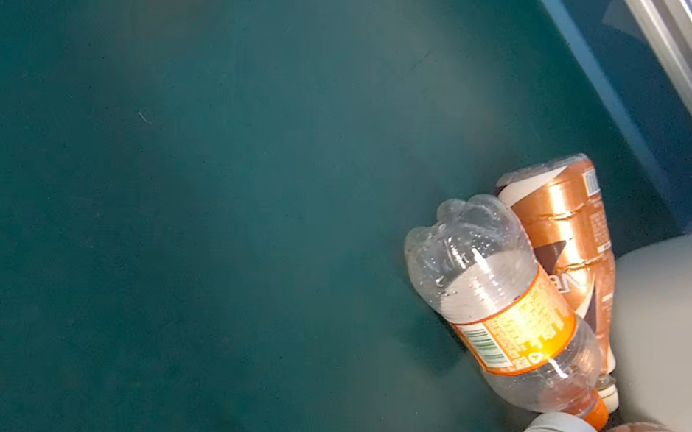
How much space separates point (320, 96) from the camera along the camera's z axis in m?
0.308

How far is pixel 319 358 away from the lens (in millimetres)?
254

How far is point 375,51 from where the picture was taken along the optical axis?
0.354 metres

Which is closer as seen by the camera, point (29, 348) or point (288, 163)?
point (29, 348)

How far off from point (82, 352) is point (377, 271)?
0.571ft

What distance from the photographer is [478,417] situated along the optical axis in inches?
12.76

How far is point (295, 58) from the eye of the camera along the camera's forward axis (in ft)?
0.992

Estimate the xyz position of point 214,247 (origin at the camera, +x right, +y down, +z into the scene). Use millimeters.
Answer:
(-64, 15, 230)

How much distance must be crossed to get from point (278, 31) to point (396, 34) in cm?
10.5

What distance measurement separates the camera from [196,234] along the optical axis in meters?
0.226

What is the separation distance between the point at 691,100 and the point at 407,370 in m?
0.369

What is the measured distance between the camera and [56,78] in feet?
0.657

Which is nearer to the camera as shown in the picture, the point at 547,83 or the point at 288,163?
the point at 288,163

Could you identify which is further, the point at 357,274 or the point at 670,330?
the point at 670,330

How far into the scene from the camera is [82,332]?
0.580 ft

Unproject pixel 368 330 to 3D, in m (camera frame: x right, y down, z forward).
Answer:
(0.010, 0.061, 0.282)

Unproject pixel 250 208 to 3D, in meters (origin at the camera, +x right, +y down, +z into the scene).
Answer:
(-0.050, -0.003, 0.251)

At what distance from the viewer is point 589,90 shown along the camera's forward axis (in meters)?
0.552

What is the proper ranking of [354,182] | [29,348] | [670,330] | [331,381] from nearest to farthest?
[29,348], [331,381], [354,182], [670,330]

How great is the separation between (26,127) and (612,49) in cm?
52.5

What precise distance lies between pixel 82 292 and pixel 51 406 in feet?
0.143

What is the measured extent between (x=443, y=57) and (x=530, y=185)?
0.379ft

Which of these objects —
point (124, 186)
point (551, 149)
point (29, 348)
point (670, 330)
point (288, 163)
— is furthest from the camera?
point (551, 149)
